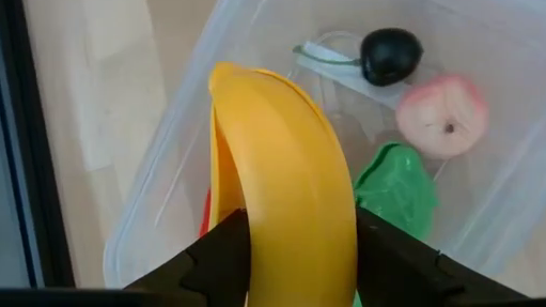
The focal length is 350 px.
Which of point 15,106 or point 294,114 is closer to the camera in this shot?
point 294,114

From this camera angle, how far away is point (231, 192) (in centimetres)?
10.4

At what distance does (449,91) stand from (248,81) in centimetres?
7.3

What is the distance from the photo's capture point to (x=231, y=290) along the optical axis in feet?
0.237

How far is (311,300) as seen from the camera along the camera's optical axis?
3.23 inches

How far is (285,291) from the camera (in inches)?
3.28

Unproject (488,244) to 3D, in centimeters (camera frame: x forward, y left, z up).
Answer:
(14.4, -9.1, -3.8)

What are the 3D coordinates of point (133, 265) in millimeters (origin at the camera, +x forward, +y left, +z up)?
(206, 85, -68)

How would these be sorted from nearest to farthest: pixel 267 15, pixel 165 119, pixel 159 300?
pixel 159 300 → pixel 267 15 → pixel 165 119

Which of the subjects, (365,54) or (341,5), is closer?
(365,54)

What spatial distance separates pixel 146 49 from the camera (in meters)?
0.203

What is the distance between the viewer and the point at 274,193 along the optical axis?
8.3 centimetres

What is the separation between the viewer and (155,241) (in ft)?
0.656

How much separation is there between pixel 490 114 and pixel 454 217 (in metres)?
0.046

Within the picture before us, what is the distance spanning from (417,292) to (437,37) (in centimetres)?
12.5

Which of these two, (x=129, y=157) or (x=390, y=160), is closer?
(x=390, y=160)

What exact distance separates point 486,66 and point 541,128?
33 mm

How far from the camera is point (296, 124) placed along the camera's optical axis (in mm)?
90

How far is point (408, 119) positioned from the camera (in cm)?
13.1

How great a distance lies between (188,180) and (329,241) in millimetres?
126

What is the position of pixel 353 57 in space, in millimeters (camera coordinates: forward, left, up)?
(163, -37, 45)

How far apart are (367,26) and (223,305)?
14.1cm

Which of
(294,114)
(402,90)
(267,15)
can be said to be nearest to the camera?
(294,114)
